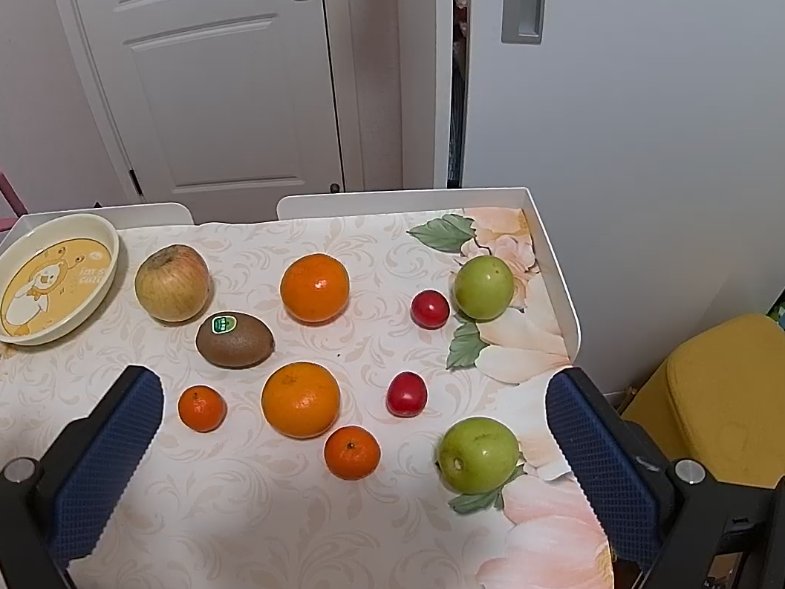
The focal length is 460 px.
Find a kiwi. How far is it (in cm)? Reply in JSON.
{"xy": [236, 341], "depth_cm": 34.9}
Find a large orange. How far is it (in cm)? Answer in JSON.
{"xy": [302, 398], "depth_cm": 29.7}
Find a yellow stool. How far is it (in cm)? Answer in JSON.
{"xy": [727, 378], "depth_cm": 59.7}
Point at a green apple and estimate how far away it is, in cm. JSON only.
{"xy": [480, 451], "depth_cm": 25.2}
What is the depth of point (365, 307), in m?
0.407
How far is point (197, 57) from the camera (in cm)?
120.6
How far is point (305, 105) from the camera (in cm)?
132.0
